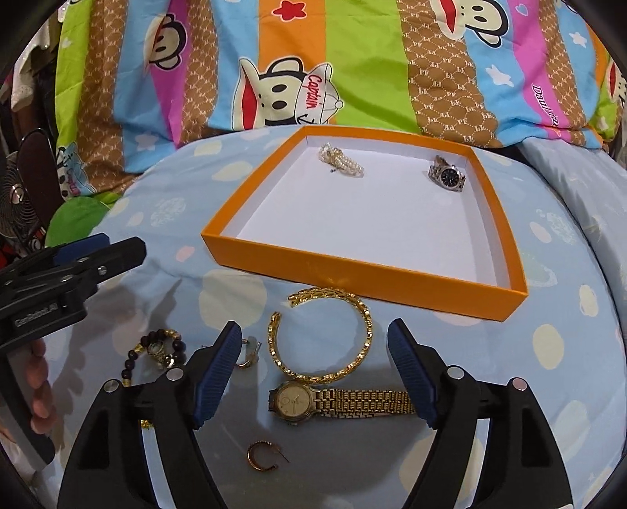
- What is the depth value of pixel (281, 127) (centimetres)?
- 34.4 cm from the camera.
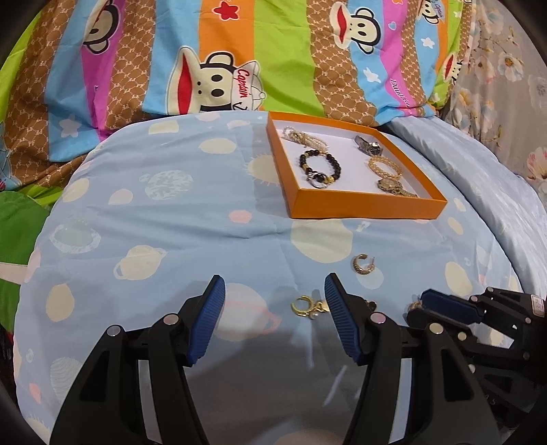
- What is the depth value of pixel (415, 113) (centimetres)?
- 51.5 cm from the camera.
